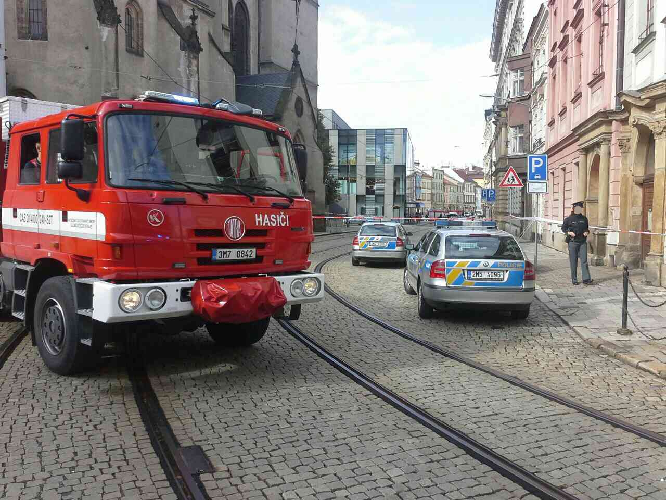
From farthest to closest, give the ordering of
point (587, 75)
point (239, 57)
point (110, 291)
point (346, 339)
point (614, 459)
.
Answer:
point (239, 57)
point (587, 75)
point (346, 339)
point (110, 291)
point (614, 459)

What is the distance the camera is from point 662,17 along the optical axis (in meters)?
12.6

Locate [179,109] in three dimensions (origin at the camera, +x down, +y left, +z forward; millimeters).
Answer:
(-1375, 1503, 5910)

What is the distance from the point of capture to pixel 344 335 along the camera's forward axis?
8.46m

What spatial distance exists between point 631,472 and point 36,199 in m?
6.13

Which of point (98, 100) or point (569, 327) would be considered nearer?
point (569, 327)

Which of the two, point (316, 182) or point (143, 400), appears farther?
point (316, 182)

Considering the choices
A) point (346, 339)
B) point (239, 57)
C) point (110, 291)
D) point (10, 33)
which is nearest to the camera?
point (110, 291)

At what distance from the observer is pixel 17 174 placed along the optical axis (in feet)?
22.8

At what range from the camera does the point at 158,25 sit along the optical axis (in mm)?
28984

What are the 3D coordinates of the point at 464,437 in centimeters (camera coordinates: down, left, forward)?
(144, -101, 463)

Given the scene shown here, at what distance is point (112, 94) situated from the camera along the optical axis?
968 inches

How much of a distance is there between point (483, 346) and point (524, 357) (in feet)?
2.09

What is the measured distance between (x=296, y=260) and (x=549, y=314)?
19.3ft

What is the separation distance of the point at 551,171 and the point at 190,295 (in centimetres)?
2482

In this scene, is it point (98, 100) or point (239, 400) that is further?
point (98, 100)

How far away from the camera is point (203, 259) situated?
18.8 feet

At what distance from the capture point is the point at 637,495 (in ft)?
12.2

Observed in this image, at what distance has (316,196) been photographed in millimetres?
44812

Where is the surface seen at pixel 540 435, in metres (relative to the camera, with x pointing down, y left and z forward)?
(1.46, -1.63, 4.74)

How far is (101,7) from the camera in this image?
939 inches

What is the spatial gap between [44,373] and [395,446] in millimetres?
3878

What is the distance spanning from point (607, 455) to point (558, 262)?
1543 centimetres
